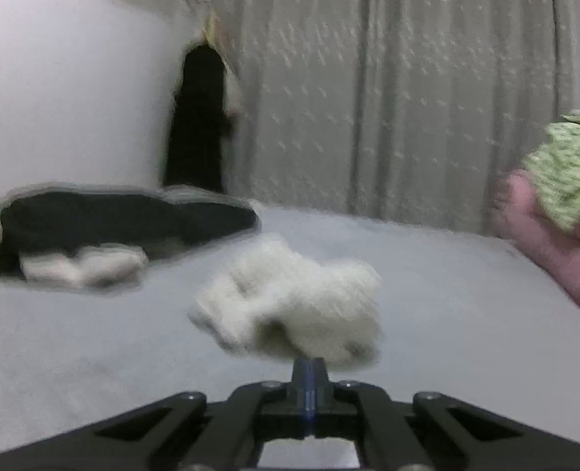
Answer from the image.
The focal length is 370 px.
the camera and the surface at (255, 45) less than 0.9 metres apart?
no
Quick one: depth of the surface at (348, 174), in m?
2.12 metres from the camera.
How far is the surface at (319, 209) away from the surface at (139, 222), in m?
1.58 metres or so.
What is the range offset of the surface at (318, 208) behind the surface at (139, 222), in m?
Close to 1.50 metres.
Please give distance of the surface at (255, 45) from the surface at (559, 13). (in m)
Around 1.94 metres.
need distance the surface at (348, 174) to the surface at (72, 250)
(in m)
Just about 1.72 metres.
